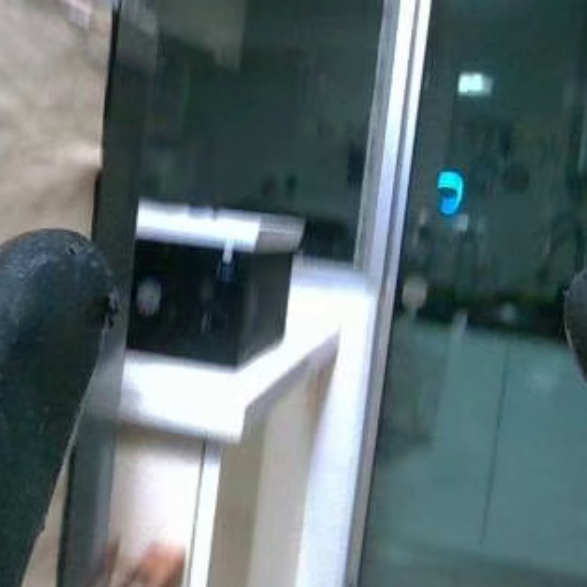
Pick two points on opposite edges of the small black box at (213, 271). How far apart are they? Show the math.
Actual size ≈ 15.8 cm
Edge pixels: (202, 359), (222, 209)
Size in the image = sqrt((222 - 202)^2 + (359 - 209)^2) = 151 px
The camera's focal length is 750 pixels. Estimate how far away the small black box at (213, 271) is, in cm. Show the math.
Depth = focal length * actual size / size in the image = 750 * 15.8 / 151 = 78.5 cm
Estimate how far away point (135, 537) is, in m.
0.732
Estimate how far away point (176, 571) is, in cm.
67.9
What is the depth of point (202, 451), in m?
0.708
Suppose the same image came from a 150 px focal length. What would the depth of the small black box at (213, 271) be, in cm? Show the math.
Depth = focal length * actual size / size in the image = 150 * 15.8 / 151 = 15.7 cm
